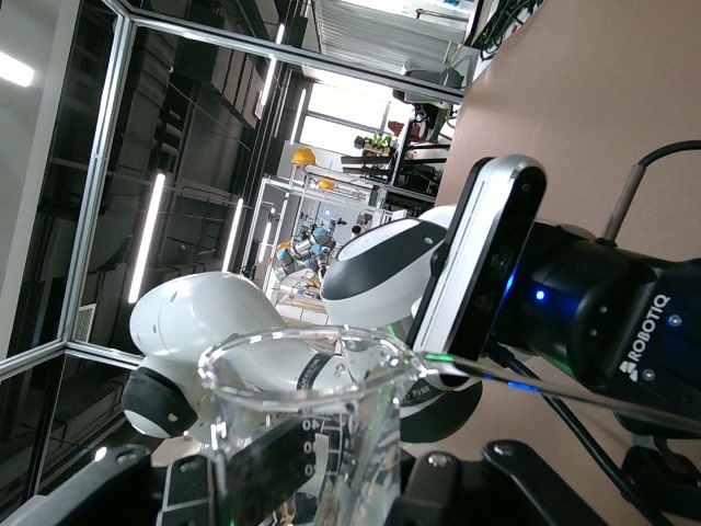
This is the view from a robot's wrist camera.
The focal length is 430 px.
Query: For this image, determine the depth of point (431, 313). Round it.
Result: Its depth is about 22 cm.
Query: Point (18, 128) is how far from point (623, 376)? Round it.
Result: 294 cm
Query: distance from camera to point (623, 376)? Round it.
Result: Its depth is about 18 cm.
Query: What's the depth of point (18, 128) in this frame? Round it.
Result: Roughly 226 cm.
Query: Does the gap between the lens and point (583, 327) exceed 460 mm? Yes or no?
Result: No.
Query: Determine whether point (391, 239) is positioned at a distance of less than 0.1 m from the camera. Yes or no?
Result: No.
